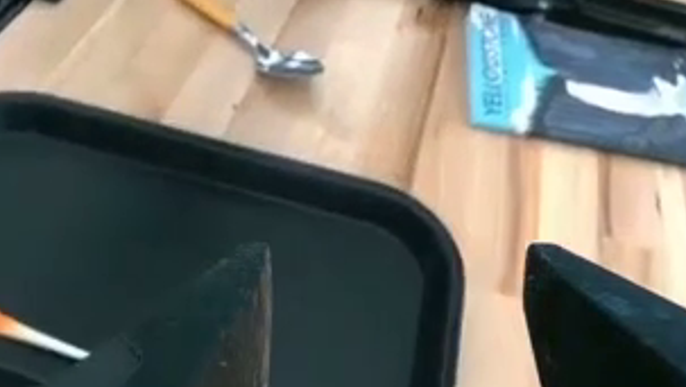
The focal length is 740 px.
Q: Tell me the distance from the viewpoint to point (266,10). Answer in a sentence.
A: The depth is 63.3 cm.
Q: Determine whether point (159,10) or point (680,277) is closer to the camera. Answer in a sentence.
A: Point (680,277) is nearer.
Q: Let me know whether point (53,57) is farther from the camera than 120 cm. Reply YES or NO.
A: NO
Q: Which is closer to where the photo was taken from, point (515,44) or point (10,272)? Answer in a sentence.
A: Point (10,272) is in front.
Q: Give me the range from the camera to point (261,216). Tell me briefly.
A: 47.7 cm from the camera.
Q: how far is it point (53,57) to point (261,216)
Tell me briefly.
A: Around 21.5 cm.
